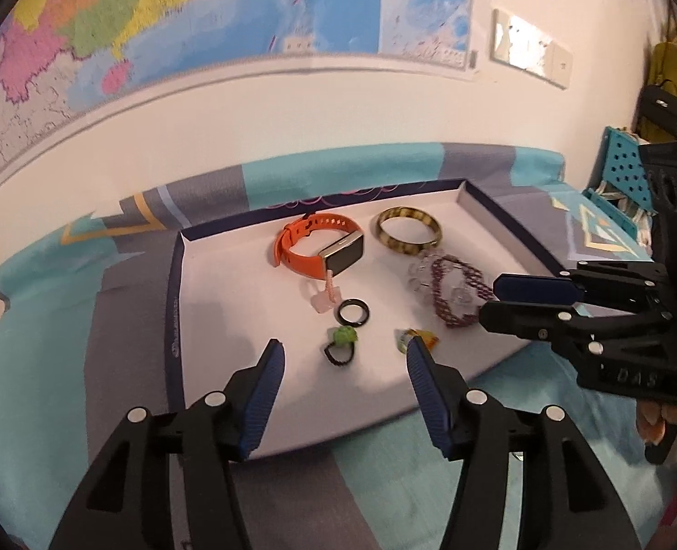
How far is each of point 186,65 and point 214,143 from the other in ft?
0.301

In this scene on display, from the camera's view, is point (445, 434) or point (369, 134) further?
point (369, 134)

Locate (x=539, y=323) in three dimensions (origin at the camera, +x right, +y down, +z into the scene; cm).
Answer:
(9.6, 2.4, 10.8)

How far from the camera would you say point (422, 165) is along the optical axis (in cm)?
33.1

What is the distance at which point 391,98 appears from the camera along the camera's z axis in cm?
27.9

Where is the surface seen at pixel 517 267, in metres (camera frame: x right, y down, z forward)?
(0.168, -0.007, 0.227)

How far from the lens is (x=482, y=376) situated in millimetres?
157

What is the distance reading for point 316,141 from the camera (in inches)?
11.25

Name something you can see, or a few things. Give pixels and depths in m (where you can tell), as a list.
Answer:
- white tray [232,307]: 0.191 m
- blue pegboard crate [625,179]
- green-stone ring [343,341]
- orange watch [319,248]
- purple bead bracelet [451,292]
- pink charm [326,299]: 0.196 m

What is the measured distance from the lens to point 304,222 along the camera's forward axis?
0.238 meters

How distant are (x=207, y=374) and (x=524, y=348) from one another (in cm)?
21.6

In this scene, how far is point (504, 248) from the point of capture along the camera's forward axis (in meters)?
0.245

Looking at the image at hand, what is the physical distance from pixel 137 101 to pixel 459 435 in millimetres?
334

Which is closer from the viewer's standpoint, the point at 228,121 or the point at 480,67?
the point at 228,121

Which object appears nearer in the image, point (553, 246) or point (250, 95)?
point (250, 95)

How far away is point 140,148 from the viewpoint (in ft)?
0.702

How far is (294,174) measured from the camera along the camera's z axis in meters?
0.283

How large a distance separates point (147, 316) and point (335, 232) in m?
0.177
